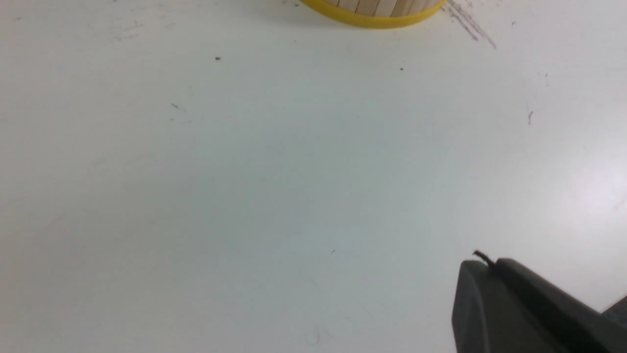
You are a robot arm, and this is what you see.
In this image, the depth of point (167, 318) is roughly 31 cm.
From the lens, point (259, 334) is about 32 cm away.
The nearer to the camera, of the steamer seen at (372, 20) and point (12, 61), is point (12, 61).
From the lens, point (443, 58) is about 46 cm away.
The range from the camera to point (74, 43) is 38 cm.
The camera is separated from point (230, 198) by 35 cm.
